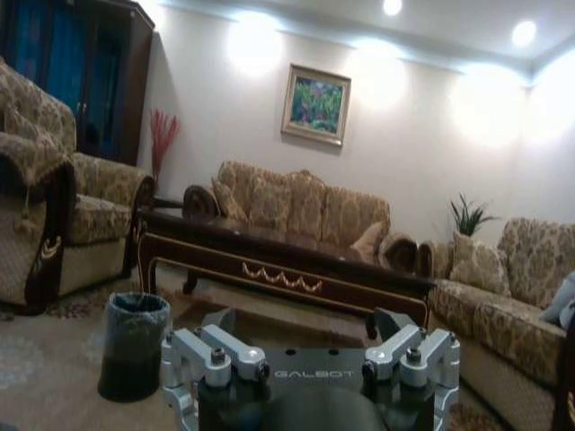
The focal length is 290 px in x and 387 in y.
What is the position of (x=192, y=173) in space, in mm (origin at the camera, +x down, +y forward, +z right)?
(-458, 3710, -1262)

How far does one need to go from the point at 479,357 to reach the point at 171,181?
137.03 inches

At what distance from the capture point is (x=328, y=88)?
362.8cm

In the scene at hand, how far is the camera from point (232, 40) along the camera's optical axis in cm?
368.0

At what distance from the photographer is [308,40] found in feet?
11.980

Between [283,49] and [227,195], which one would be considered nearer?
[227,195]

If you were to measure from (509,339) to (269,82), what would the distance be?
10.369 ft

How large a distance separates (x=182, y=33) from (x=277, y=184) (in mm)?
1971

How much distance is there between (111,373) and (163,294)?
1.131 m

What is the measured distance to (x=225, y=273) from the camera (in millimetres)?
1643

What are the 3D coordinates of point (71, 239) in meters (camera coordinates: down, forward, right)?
(0.079, 1.669, -1.279)

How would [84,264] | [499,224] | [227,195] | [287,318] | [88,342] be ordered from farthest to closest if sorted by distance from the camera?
[499,224] > [227,195] > [287,318] > [84,264] > [88,342]

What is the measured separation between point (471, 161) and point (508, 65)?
38.96 inches

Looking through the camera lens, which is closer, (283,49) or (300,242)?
(300,242)

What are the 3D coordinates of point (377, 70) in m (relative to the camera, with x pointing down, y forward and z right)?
(-1.425, 3.631, 1.093)

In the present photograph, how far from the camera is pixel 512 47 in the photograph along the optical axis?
3373 millimetres

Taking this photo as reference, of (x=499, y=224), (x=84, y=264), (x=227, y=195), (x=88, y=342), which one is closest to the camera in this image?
(x=88, y=342)

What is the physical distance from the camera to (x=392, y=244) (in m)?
2.709

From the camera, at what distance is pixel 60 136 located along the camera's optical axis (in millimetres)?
2186

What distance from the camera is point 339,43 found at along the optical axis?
3642mm

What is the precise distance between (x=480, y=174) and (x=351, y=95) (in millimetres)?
1768

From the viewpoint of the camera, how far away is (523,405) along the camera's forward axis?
54.80 inches
